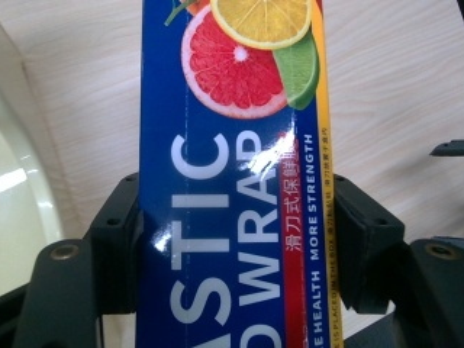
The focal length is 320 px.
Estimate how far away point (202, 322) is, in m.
0.08
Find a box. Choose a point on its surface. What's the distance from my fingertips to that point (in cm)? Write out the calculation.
Where the fingertips would meet: pixel (228, 192), depth ~ 11.2 cm
Box: pixel (237, 289), depth ~ 7.9 cm
Ahead = object depth - fingertip depth = 7.9 - 11.2 = -3.3 cm
Right of the fingertips ~ -0.1 cm
Down from the fingertips ~ 2.3 cm
Straight-line distance = sqrt(ahead**2 + right**2 + down**2) = sqrt((-3.3)**2 + (-0.1)**2 + 2.3**2) = 4.0 cm
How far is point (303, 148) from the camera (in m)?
0.09
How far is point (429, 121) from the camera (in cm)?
41.6
